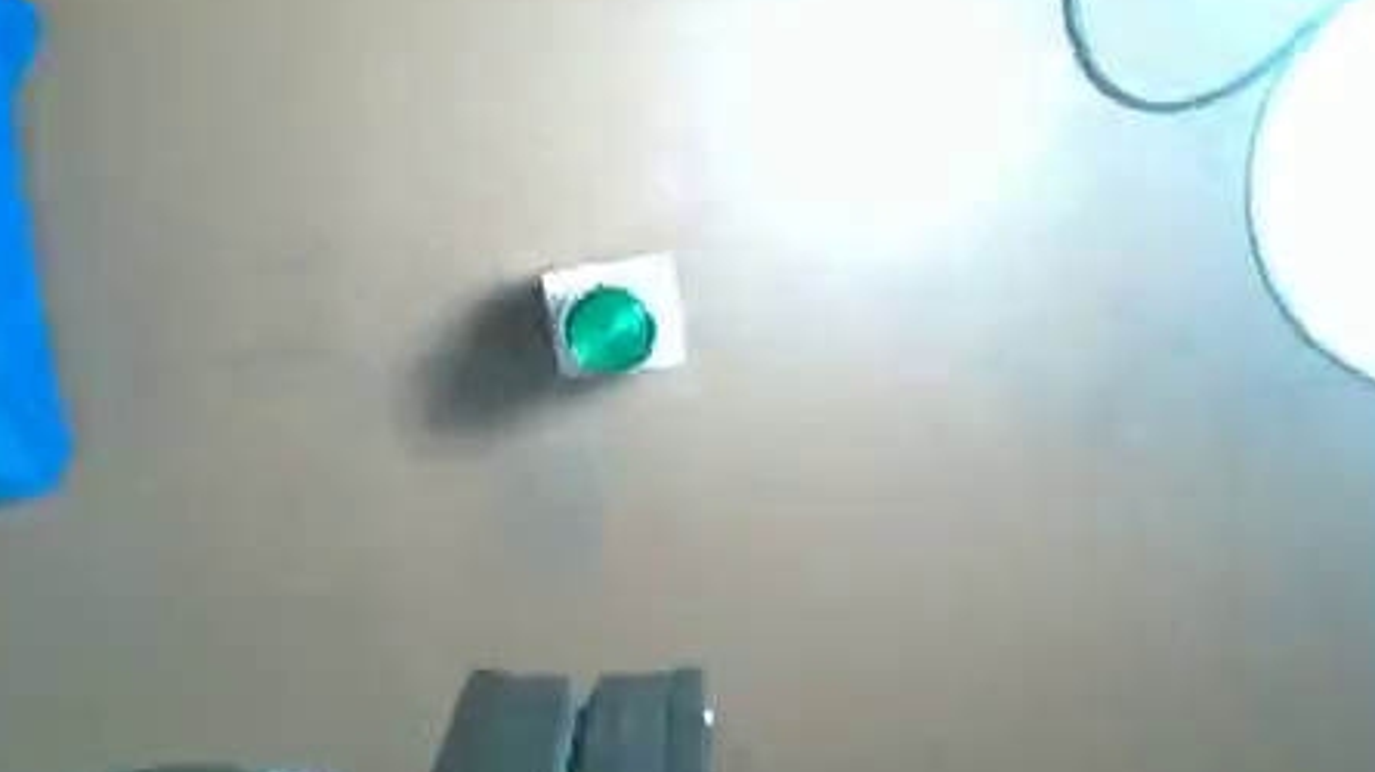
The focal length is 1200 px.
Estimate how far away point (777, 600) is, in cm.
39.7
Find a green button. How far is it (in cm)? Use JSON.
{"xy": [607, 331], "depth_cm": 30.5}
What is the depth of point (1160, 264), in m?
0.38
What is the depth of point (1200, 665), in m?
0.40
